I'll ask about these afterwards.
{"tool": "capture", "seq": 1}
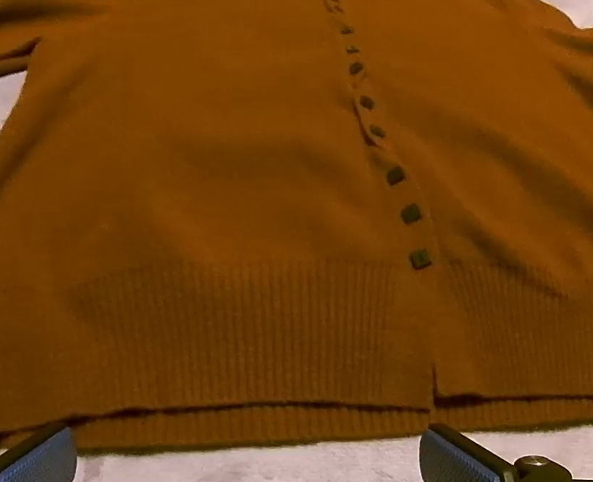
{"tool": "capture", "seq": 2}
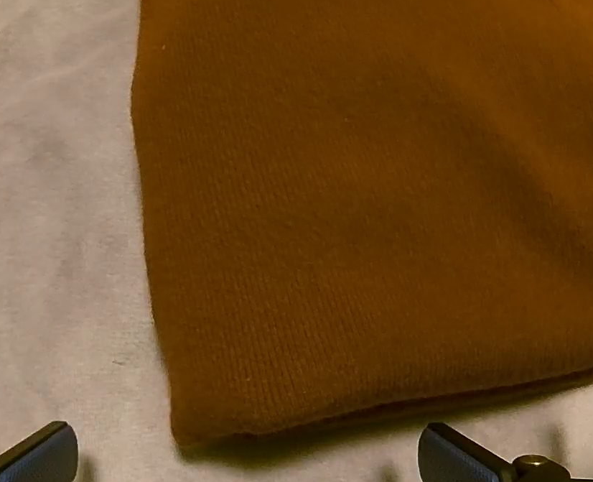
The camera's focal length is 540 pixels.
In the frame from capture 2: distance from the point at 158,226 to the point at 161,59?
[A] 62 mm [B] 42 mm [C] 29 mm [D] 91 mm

[A] 62 mm

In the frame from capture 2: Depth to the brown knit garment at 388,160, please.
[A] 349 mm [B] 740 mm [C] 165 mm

[C] 165 mm

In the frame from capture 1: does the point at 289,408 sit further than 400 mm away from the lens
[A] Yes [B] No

[B] No

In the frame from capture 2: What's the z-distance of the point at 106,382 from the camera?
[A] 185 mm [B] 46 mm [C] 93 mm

[A] 185 mm

